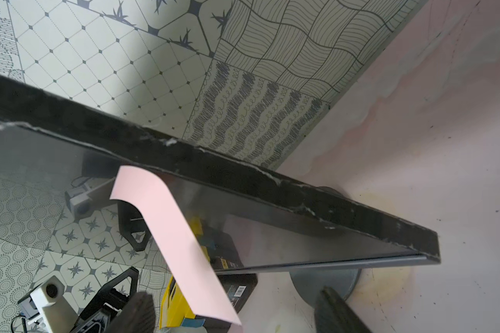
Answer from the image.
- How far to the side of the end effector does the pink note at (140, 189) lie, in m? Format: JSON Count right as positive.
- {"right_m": -0.040}
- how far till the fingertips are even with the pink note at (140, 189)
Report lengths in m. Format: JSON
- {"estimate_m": 0.030}
